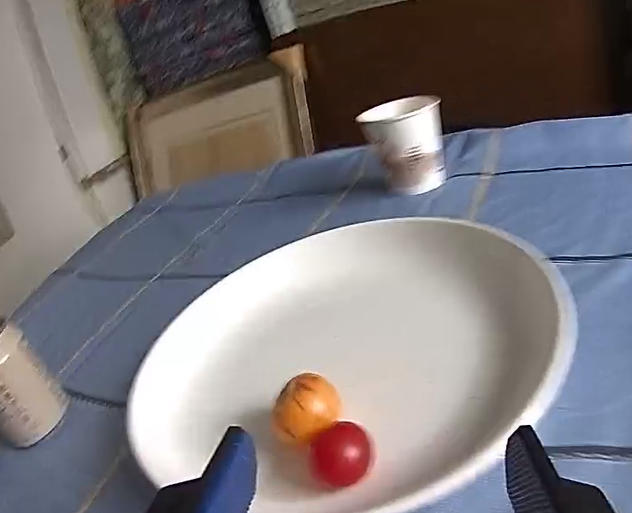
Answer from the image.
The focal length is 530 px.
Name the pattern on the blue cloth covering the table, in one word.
Checked
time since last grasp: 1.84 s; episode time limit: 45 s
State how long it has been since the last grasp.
It has been 1.84 s since the last grasp.
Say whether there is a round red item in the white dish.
Yes, there is one.
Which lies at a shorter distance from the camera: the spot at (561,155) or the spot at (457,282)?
The spot at (457,282).
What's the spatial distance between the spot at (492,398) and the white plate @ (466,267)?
0.113 m.
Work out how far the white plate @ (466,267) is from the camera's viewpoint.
0.338 m.
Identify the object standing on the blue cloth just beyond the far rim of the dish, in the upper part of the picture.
It is a white disposable cup with brownish markings.
